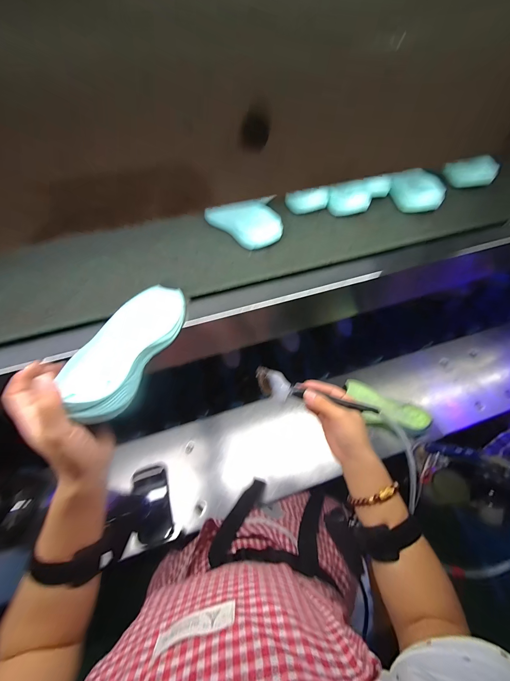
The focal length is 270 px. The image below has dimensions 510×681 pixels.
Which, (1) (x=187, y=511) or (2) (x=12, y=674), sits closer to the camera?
(2) (x=12, y=674)

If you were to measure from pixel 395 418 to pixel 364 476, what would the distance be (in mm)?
441

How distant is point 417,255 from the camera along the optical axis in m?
0.47

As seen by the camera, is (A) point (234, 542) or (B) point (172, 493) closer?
(A) point (234, 542)

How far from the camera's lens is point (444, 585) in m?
0.29

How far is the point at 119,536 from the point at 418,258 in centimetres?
59.9

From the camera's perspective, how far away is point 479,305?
3.107ft

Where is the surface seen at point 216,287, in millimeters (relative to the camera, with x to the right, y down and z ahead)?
(-62, -86, 439)

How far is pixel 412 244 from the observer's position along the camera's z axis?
0.49 metres

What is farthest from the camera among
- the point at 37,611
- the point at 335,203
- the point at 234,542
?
the point at 335,203

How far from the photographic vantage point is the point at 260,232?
0.46 m

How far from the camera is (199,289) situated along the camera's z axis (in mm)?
434

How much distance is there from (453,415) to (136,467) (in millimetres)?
861

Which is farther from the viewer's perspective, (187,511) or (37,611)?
(187,511)

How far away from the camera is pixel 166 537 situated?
1.967ft

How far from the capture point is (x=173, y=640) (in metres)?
0.21

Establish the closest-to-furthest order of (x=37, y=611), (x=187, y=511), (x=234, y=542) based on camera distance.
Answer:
(x=37, y=611), (x=234, y=542), (x=187, y=511)

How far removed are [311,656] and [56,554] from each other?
241mm

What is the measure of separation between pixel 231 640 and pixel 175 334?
0.965ft

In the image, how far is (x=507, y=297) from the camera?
0.98 meters

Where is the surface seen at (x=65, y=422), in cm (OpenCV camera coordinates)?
(-17.1, 7.3, 24.2)

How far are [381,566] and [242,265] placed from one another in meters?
0.45

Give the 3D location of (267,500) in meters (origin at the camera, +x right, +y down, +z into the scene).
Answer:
(0.029, 0.379, 0.640)
